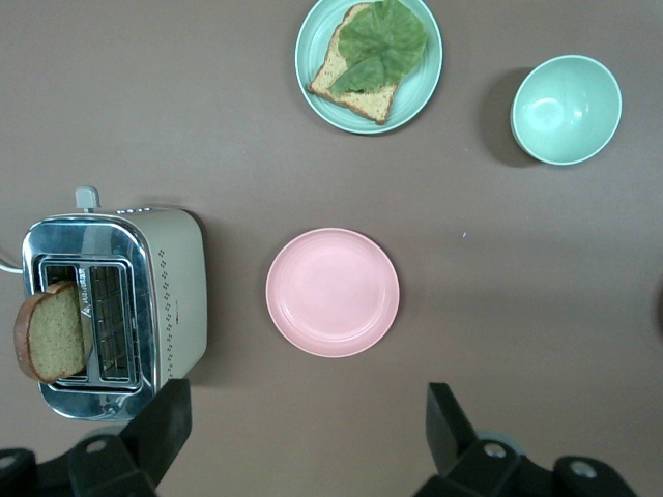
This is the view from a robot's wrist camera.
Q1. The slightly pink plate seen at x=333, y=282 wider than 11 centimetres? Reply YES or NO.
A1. YES

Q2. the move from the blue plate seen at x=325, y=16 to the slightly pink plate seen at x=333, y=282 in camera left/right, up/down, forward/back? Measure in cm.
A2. 1.0 centimetres right, then 36.8 centimetres down, then 6.9 centimetres forward

